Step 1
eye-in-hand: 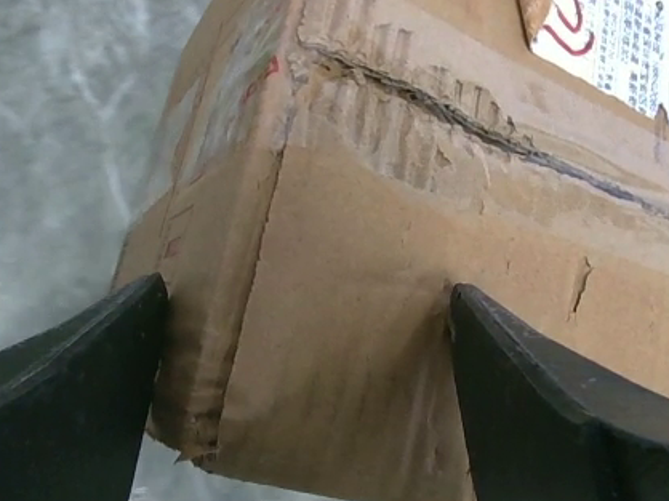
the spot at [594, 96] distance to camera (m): 0.18
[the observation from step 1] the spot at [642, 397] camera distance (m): 0.08
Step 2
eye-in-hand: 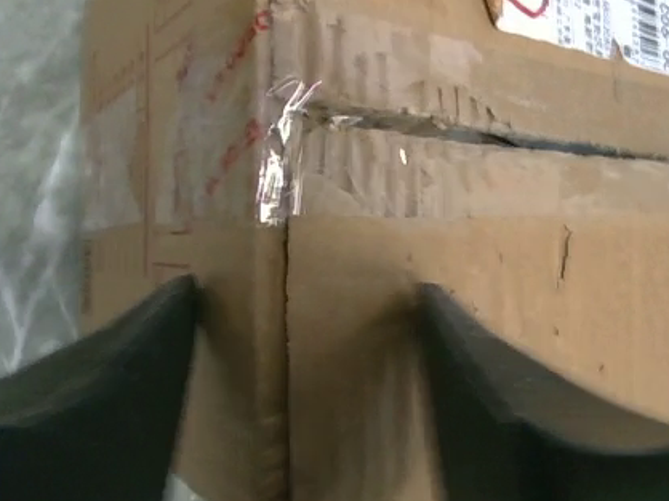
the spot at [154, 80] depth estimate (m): 0.18
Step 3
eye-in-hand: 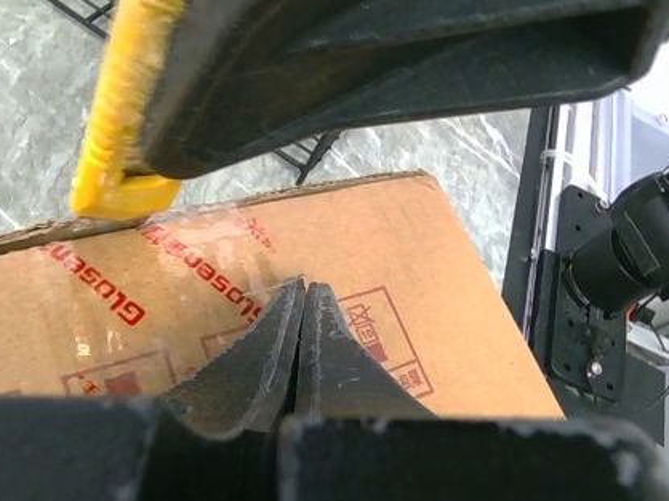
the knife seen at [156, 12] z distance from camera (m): 0.08
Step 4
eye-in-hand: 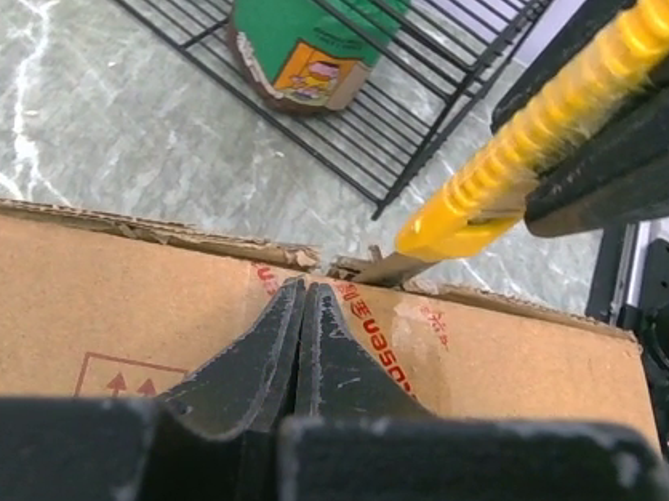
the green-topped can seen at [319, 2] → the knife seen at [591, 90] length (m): 0.33
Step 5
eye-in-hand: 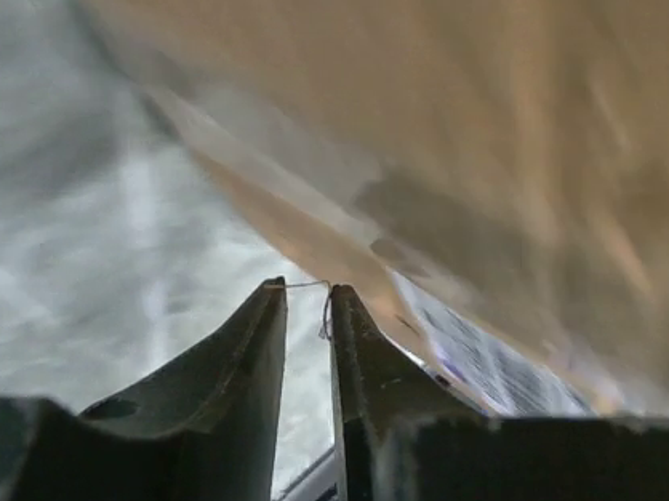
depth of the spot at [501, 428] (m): 0.03
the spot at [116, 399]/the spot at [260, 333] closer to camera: spot at [116, 399]
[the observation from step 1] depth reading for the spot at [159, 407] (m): 0.13
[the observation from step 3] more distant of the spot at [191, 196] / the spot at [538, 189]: spot at [538, 189]
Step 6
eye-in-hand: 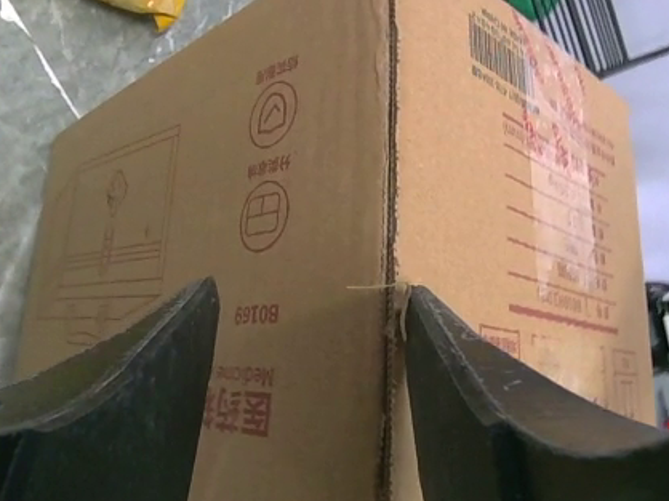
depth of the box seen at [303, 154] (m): 0.18
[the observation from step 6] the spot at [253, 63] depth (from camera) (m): 0.20
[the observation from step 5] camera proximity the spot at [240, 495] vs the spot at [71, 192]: spot at [240, 495]
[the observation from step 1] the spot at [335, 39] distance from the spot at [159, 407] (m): 0.09
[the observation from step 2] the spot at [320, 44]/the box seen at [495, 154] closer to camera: spot at [320, 44]
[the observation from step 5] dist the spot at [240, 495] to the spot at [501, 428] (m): 0.06
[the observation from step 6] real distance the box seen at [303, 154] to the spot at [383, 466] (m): 0.09
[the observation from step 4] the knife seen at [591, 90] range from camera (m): 0.09
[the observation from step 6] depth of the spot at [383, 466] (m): 0.14
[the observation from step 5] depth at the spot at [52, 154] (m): 0.16
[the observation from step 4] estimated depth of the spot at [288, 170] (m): 0.49
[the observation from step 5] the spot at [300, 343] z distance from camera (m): 0.27
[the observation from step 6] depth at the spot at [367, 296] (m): 0.15
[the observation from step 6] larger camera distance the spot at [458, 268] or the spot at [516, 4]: spot at [516, 4]
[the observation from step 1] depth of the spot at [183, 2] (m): 0.33
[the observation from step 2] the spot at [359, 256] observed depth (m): 0.14
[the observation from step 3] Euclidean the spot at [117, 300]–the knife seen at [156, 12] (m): 0.08
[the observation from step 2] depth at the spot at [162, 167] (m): 0.17
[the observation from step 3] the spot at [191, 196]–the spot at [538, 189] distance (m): 0.33
